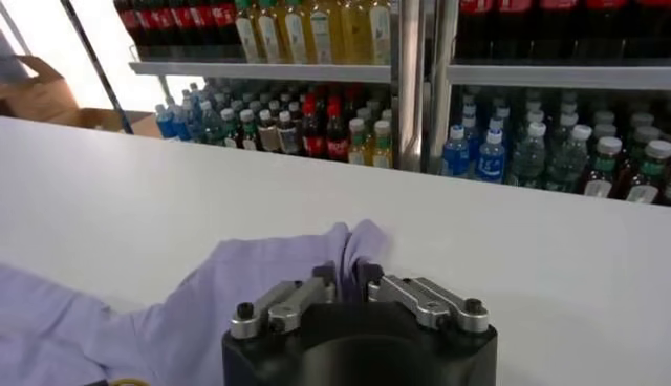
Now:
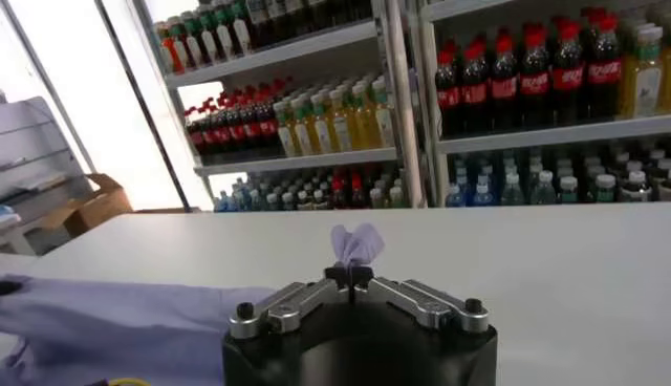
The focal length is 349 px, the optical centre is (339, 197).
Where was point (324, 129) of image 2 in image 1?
[298, 27]
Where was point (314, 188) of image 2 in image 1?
[281, 108]
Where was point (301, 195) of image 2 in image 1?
[263, 115]
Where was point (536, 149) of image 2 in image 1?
[570, 93]
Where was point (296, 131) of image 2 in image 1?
[260, 26]
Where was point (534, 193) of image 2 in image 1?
[560, 152]
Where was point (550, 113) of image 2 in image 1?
[616, 44]
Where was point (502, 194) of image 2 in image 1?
[517, 147]
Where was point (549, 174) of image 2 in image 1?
[588, 131]
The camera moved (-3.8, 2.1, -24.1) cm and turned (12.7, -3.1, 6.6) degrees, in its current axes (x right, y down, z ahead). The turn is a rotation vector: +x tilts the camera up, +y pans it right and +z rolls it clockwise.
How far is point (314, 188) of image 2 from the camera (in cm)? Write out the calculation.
Match in image 1: (281, 108)
Lens distortion: small
Corrected for the turn = (281, 108) rotated by (-12.7, 3.1, -6.6) degrees = (297, 193)
Parallax in x = 297 - 314 = -17 px
Pixels from centre = 297 - 339 = -42 px
Depth = (focal length × move right - pixels from centre × move ahead) / parallax = (349 × (-3.8) - (-42) × (-24.1)) / (-17) = (-1326.2 - 1012.2) / (-17) = -2338.4 / (-17) = 137.6 cm
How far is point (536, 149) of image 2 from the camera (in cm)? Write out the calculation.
Match in image 1: (570, 93)
Lens distortion: small
Corrected for the turn = (570, 93) rotated by (-12.7, 3.1, -6.6) degrees = (577, 145)
Parallax in x = 577 - 536 = 41 px
Pixels from centre = 577 - 339 = 238 px
Depth = (focal length × move right - pixels from centre × move ahead) / parallax = (349 × (-3.8) - 238 × (-24.1)) / 41 = (-1326.2 - (-5735.8)) / 41 = 4409.6 / 41 = 107.6 cm
